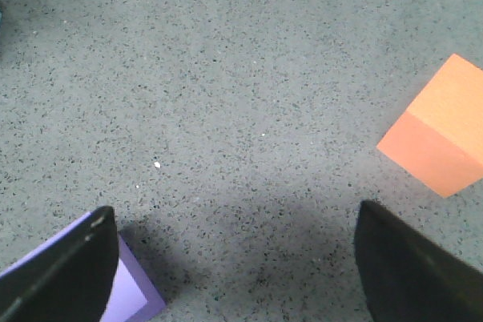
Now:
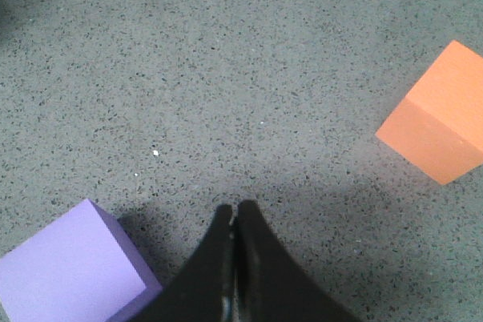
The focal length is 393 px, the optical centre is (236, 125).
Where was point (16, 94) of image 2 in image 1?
[19, 106]
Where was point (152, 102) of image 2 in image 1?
[154, 114]
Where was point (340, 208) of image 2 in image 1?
[341, 221]
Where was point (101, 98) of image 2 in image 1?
[103, 110]
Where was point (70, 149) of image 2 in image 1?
[72, 161]
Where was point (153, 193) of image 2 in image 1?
[154, 205]
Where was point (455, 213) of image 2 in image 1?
[457, 226]
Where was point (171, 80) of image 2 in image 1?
[173, 92]
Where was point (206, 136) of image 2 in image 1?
[207, 148]
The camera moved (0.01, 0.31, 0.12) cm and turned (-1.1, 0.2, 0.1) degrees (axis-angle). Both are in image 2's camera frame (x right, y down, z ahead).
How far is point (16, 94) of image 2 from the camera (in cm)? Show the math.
Same point in image 1: (19, 106)
Lens distortion: small
With the camera's turn undone = (19, 106) rotated by (1.1, -0.2, -0.1) degrees = (17, 99)
Parallax in y = 99 - 94 = 5 px, too small to triangulate
Depth ≈ 31.2 cm
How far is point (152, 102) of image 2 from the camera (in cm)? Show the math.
Same point in image 1: (154, 114)
Lens distortion: small
With the camera's turn undone = (154, 114) rotated by (1.1, -0.2, -0.1) degrees = (152, 107)
Parallax in y = 107 - 102 = 5 px, too small to triangulate
Depth ≈ 31.1 cm
